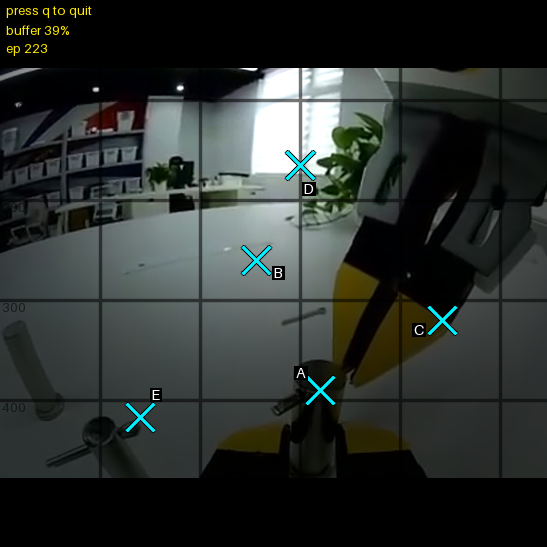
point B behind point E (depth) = 302 mm.
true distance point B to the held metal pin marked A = 362 mm.
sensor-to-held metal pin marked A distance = 92 mm.
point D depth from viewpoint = 3475 mm.
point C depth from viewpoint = 84 mm.
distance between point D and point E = 3673 mm.
